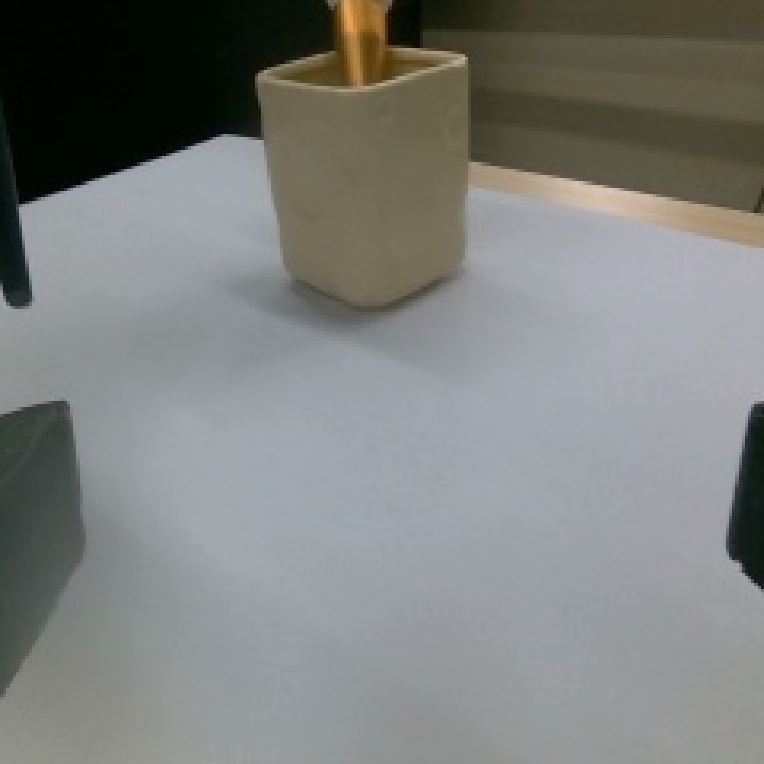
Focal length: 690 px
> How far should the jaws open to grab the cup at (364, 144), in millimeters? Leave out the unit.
95
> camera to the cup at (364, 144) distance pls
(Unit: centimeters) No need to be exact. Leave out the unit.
30
